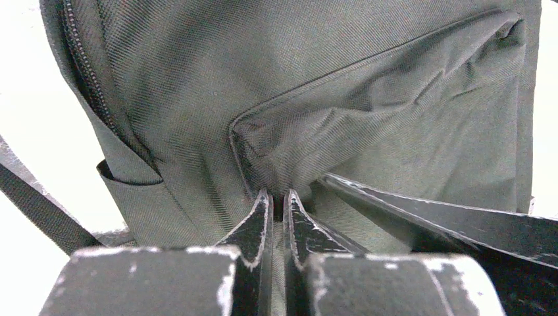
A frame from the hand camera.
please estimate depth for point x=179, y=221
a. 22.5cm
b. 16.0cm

b

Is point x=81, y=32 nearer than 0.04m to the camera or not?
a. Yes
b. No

b

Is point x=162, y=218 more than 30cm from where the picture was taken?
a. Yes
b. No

b

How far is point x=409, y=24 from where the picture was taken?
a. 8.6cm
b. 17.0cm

b

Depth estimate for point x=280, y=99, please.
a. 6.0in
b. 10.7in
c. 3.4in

a

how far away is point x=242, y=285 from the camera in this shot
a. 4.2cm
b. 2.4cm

a

